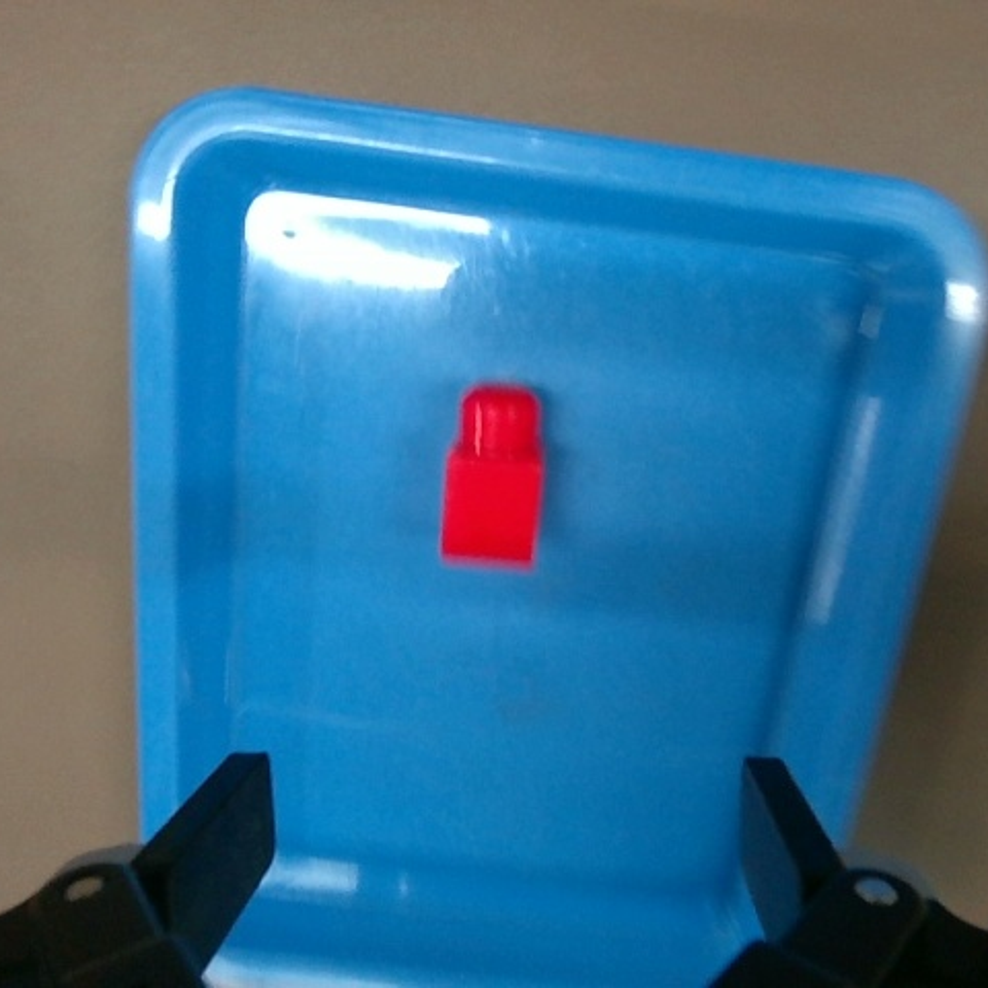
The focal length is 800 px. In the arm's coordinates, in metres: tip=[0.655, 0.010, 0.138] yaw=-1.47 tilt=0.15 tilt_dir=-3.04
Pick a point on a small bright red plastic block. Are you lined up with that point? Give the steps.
Small bright red plastic block: at (497, 464)
Where the gripper would land: (528, 579)
Offset right in the picture ≈ -0.007 m
Offset up in the picture ≈ 0.051 m
Picture right, in the arm's axes = (cos(yaw), sin(yaw)) = (cos(-1.47), sin(-1.47)) = (0.101, -0.995)
Picture up, in the arm's axes = (-sin(yaw), cos(yaw)) = (0.995, 0.101)
Move = offset right × picture right + offset up × picture up = -0.007 × (0.101, -0.995) + 0.051 × (0.995, 0.101) = (0.050, 0.012) m
New position = tip + move = (0.655, 0.010) + (0.050, 0.012) = (0.705, 0.022) m
Distance to move = √(0.050² + 0.012²) = 0.051 m
Lined up (within 0.02 m)? 0.051 ≥ 0.02, so no
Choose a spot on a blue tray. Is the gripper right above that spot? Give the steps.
Blue tray: at (744, 338)
Where the gripper would land: (528, 579)
Offset right in the picture ≈ 0.077 m
Offset up in the picture ≈ 0.088 m
Picture right, in the arm's axes = (cos(yaw), sin(yaw)) = (cos(-1.47), sin(-1.47)) = (0.101, -0.995)
Picture up, in the arm's axes = (-sin(yaw), cos(yaw)) = (0.995, 0.101)
Move = offset right × picture right + offset up × picture up = 0.077 × (0.101, -0.995) + 0.088 × (0.995, 0.101) = (0.095, -0.068) m
New position = tip + move = (0.655, 0.010) + (0.095, -0.068) = (0.750, -0.058) m
Distance to move = √(0.095² + (-0.068)²) = 0.117 m
Lined up (within 0.02 m)? 0.117 ≥ 0.02, so no
